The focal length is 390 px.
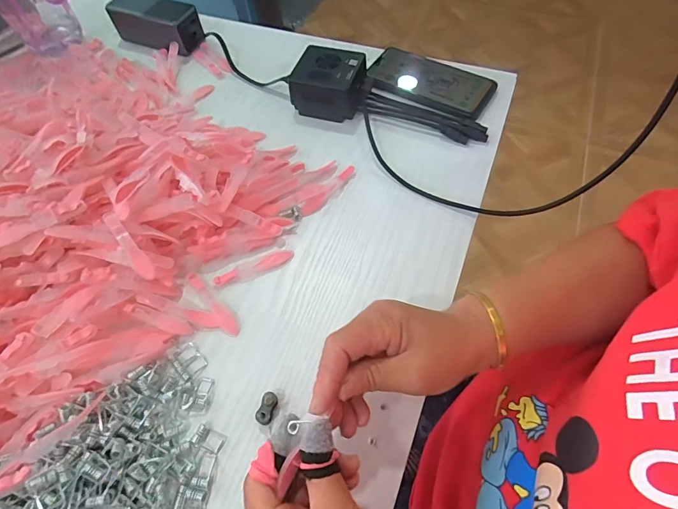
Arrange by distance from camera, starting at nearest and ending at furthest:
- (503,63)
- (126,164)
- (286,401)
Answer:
(286,401) → (126,164) → (503,63)

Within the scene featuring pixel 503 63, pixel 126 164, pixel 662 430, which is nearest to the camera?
pixel 662 430

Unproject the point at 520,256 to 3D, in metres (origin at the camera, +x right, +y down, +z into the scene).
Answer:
(0.575, 0.007, 1.236)

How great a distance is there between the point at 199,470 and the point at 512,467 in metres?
0.23

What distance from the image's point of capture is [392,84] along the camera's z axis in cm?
49.9

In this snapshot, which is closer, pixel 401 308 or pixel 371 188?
pixel 401 308

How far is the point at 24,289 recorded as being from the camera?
1.148ft

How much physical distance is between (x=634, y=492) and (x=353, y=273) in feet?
0.80

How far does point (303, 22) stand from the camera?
192.3 centimetres

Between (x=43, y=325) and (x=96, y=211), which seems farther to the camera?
(x=96, y=211)

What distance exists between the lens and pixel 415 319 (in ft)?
0.82

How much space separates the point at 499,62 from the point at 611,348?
85.75 inches

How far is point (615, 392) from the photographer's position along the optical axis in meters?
0.23

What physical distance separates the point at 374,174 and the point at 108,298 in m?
0.29

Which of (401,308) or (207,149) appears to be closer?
(401,308)

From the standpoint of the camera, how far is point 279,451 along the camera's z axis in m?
0.23

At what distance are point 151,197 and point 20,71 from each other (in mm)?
385

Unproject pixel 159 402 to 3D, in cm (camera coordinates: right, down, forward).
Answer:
(-14.5, 12.0, 31.6)

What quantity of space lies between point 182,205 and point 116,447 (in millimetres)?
206

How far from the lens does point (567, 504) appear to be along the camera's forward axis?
223 mm

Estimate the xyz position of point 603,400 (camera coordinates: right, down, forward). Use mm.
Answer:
(158, 87, 234)

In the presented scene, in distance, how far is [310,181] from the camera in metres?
0.42

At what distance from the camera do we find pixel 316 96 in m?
0.46
